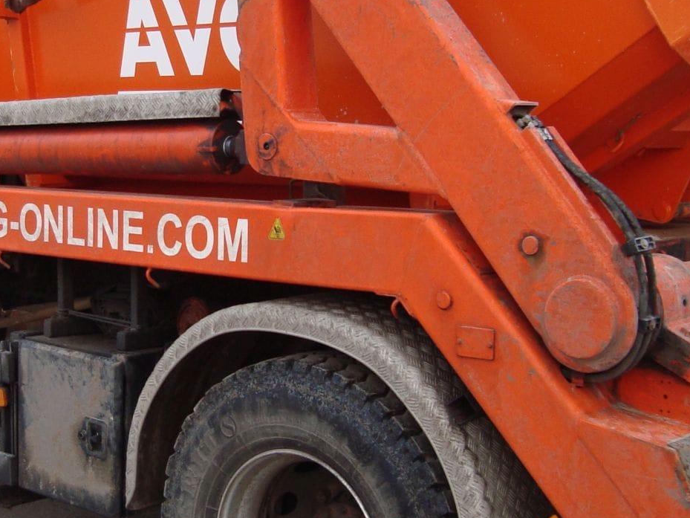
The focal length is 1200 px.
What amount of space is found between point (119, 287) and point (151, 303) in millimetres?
280

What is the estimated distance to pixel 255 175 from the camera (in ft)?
12.8

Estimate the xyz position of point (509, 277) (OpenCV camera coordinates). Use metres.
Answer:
(0.38, 0.04, 2.89)

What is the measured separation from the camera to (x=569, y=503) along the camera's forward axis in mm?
2838

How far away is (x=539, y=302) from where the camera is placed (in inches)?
112

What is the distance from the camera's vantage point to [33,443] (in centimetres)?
399

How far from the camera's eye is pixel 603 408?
2.87m

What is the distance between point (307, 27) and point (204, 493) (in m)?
1.36

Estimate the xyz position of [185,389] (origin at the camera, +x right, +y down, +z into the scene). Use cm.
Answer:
(-50, 41, 369)

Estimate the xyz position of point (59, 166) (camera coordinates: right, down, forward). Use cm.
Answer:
(-94, -30, 386)

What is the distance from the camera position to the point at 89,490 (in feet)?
12.6

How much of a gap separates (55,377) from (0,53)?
1.45 m

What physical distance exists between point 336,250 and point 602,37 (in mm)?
874

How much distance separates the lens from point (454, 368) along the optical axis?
2962 mm

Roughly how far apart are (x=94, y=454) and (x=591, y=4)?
2.03m

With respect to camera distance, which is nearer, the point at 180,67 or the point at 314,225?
the point at 314,225

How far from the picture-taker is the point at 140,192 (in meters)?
4.22

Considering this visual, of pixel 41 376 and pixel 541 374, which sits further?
pixel 41 376

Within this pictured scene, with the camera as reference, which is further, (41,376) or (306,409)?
(41,376)

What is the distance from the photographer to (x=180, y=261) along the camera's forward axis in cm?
347

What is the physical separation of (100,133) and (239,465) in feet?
3.76
